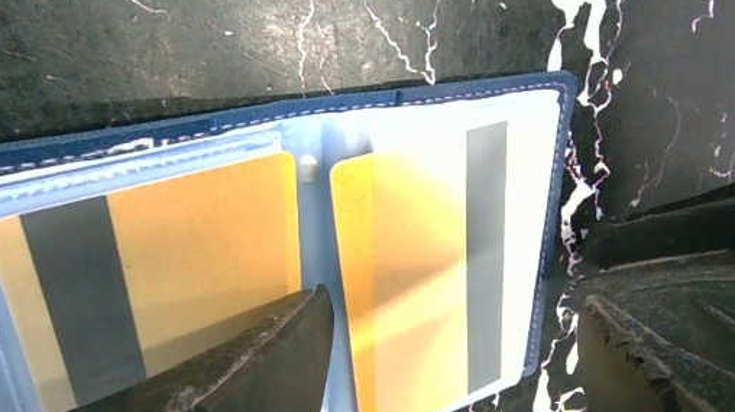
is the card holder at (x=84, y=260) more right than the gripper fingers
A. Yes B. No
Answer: B
